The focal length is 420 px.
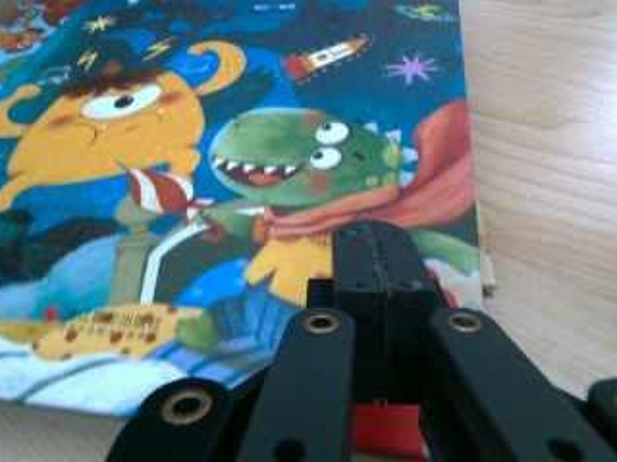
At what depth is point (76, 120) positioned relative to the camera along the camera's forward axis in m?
0.186

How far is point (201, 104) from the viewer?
0.589ft

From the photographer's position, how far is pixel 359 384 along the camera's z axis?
7.6 centimetres

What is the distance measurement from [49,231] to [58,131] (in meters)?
0.057

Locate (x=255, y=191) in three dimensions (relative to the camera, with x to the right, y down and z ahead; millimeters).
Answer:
(-18, -14, 145)

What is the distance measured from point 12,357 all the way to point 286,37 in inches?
6.61

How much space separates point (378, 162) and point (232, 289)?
0.066 meters

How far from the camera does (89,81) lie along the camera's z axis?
0.667 ft

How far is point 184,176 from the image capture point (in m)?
0.155

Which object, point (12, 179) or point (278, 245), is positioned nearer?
point (278, 245)

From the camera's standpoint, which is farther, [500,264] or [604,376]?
[500,264]

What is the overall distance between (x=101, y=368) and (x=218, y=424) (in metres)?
0.079

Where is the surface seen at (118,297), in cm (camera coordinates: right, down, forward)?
(-5.7, 2.0, 12.9)

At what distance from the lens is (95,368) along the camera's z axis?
4.58 inches

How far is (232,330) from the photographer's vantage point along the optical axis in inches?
4.58

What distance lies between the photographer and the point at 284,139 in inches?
6.26

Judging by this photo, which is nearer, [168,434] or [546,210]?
[168,434]

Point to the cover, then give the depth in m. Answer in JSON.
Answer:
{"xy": [166, 145], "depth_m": 0.167}
